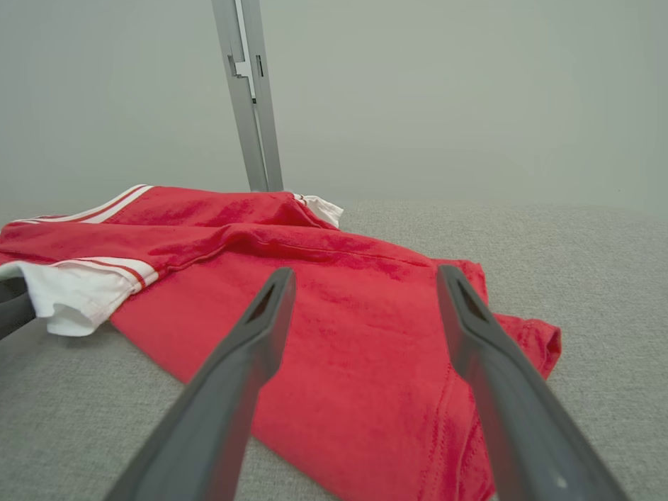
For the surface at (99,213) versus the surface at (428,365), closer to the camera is the surface at (428,365).
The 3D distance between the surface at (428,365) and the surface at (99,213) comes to 32 cm.
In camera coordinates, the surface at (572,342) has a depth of 22 cm.
